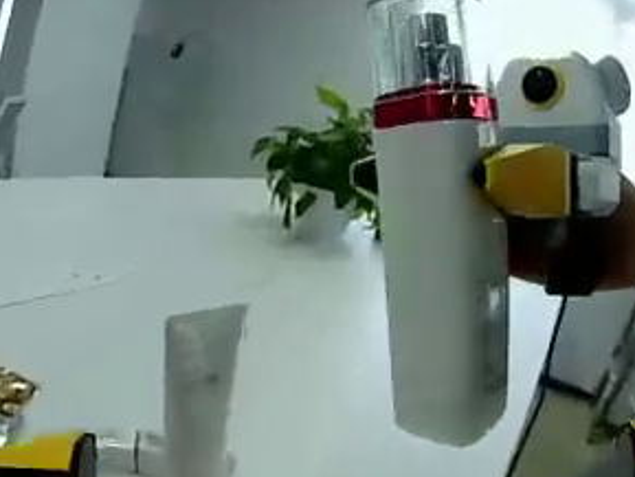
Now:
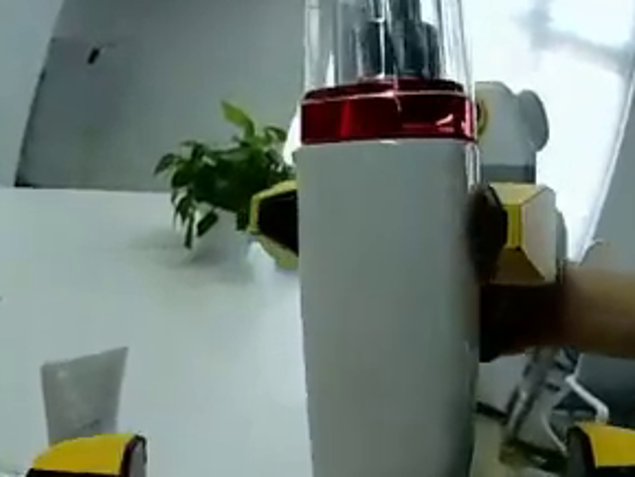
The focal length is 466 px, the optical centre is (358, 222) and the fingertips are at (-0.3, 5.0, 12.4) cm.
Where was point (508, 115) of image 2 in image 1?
[586, 82]
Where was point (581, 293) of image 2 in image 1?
out of view
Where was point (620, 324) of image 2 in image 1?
out of view
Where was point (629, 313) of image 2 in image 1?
out of view
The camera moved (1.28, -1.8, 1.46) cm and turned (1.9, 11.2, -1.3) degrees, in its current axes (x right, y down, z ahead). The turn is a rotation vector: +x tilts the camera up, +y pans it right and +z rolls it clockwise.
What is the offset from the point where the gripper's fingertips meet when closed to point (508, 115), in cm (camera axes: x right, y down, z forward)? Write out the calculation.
In image 1: (586, 82)
Lens distortion: too large to triangulate
Depth by eye ≈ 21.1 cm
Right of the camera ≈ 7.2 cm
Down from the camera ≈ -5.1 cm
Offset = (right, down, depth) - fingertips = (7.2, -5.1, 21.1) - (-0.3, 5.0, 12.4) = (7.5, -10.1, 8.7) cm
Between the fingers? no
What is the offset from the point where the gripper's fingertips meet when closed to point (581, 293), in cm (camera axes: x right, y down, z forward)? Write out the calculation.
In image 1: out of view, so can't triangulate
Depth by eye ≈ 25.0 cm
Right of the camera ≈ 13.1 cm
Down from the camera ≈ 4.2 cm
Offset = (right, down, depth) - fingertips = (13.1, 4.2, 25.0) - (-0.3, 5.0, 12.4) = (13.4, -0.8, 12.6) cm
Between the fingers? no
